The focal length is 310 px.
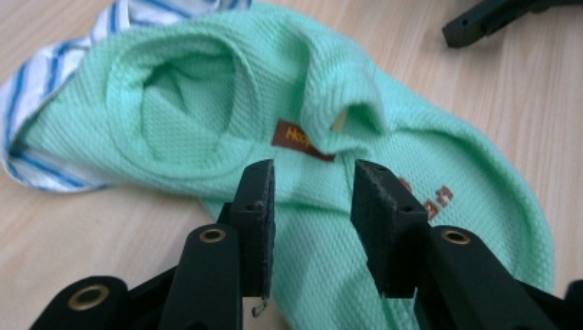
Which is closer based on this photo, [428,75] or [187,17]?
[187,17]

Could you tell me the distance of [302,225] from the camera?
0.137 m

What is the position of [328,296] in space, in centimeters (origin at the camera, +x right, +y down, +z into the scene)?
(1.5, 5.3, 12.6)

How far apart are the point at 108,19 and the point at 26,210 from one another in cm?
9.2

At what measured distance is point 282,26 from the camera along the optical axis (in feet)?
0.466

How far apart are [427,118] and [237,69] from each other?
3.93 inches

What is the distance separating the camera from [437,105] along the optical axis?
179 millimetres

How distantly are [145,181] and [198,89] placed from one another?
0.051 metres

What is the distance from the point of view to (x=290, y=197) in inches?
5.44

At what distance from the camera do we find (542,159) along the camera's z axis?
0.174m

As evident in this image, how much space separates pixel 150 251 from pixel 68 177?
48 mm

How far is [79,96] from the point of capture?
0.407 feet

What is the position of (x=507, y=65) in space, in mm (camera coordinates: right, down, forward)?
(139, -64, 202)

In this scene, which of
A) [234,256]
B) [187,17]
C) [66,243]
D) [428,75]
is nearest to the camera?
[234,256]

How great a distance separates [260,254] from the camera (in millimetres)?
74

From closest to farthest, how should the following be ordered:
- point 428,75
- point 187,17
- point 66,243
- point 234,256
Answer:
point 234,256
point 66,243
point 187,17
point 428,75

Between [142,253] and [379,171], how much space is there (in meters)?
0.100

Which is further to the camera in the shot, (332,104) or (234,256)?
(332,104)

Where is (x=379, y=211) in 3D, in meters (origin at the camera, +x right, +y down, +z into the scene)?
(0.023, 0.012, 0.081)

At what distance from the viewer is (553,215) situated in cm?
16.0

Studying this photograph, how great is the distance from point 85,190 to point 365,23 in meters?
0.185

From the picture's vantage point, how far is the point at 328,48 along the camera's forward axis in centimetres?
13.2
